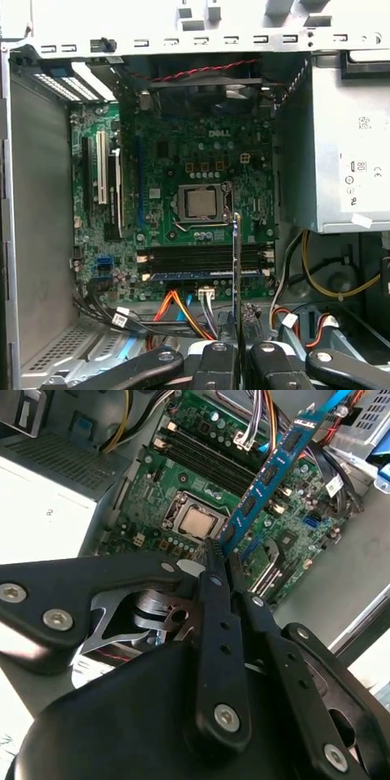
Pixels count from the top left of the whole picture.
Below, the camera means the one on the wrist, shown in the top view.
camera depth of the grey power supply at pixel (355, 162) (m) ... 0.243
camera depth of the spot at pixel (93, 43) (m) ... 0.242
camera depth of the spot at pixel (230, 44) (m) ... 0.236
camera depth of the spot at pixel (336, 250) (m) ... 0.390
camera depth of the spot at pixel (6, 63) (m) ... 0.252
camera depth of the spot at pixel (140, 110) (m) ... 0.396
